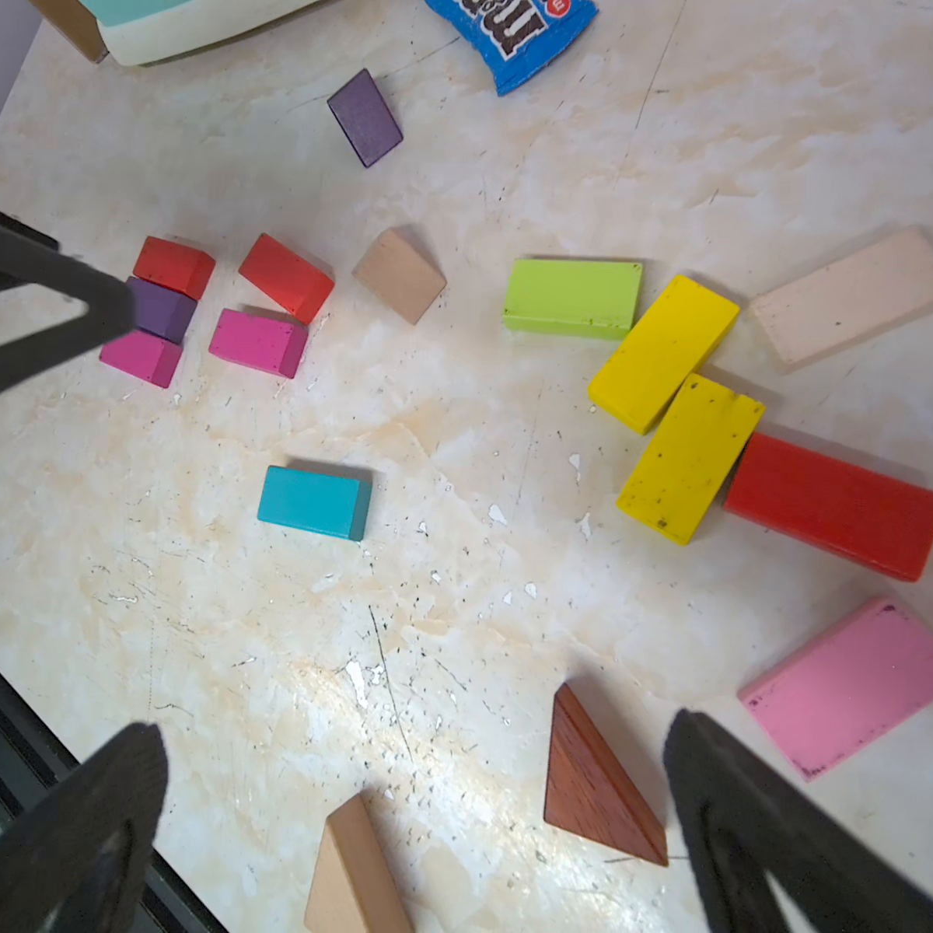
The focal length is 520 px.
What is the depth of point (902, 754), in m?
0.181
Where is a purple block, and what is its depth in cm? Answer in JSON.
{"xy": [361, 111], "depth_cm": 31.6}
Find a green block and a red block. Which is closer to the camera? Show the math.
Green block: pixel (568, 296), depth ≈ 24.6 cm
Red block: pixel (848, 510), depth ≈ 18.8 cm
Compare the depths: 18.8 < 24.6
Closer: red block
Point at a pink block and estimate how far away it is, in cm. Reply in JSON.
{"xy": [875, 669], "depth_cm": 17.6}
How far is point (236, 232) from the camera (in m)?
0.365
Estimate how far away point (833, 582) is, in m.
0.198
